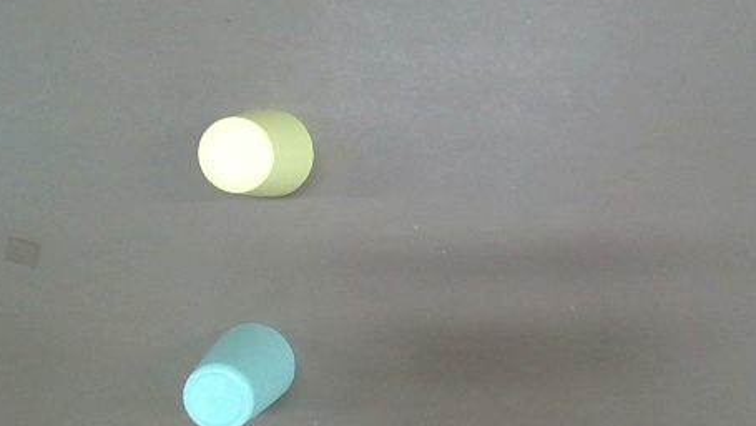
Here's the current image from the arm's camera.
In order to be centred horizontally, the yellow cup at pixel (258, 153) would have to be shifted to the right.
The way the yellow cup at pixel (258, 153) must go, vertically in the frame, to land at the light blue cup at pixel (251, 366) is down.
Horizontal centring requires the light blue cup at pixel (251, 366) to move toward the right.
